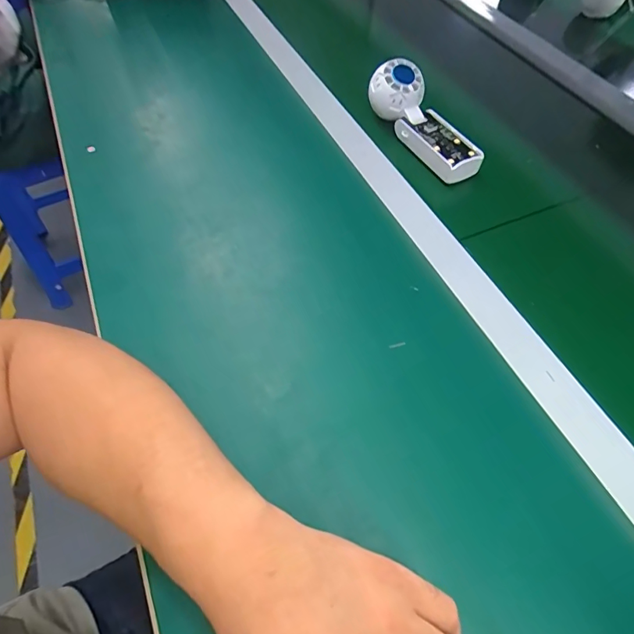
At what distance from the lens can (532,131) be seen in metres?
1.402

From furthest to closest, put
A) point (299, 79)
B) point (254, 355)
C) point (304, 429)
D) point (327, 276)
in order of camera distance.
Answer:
point (299, 79) → point (327, 276) → point (254, 355) → point (304, 429)

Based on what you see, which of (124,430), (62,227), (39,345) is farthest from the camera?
(62,227)

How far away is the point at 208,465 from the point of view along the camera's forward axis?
9.36 inches

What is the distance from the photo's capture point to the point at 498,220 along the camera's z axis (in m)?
1.617

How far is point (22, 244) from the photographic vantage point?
112.6 cm

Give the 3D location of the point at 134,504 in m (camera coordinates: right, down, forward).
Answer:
(-0.097, 0.099, 0.229)

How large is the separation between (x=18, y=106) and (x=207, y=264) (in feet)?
2.157

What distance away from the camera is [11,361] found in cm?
26.7

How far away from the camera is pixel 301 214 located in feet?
1.433

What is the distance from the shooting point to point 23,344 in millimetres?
278

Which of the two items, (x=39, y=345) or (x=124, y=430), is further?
(x=39, y=345)

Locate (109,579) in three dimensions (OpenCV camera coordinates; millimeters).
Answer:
(-213, 269, 445)

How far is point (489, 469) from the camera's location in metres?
0.335

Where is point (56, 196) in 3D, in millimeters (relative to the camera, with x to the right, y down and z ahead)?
(-748, -344, 1243)

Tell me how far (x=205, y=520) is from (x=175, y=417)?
67mm

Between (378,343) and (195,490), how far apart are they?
189 millimetres

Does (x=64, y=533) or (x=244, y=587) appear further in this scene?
(x=64, y=533)

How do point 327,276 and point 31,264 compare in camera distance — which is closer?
point 327,276

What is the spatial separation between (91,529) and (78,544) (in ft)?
0.121

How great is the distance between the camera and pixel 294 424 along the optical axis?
1.067ft

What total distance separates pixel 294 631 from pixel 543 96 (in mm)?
1605

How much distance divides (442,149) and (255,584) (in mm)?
444
